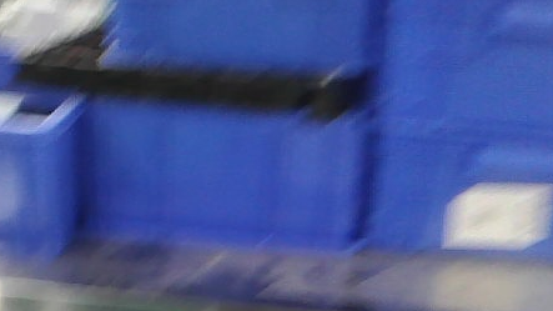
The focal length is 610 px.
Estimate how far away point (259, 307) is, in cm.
60.7
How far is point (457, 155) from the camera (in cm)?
67.6
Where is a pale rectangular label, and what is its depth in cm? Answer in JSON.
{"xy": [499, 216], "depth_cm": 70.4}
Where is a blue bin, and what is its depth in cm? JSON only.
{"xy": [537, 85], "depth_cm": 63.5}
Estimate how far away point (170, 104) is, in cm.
69.7
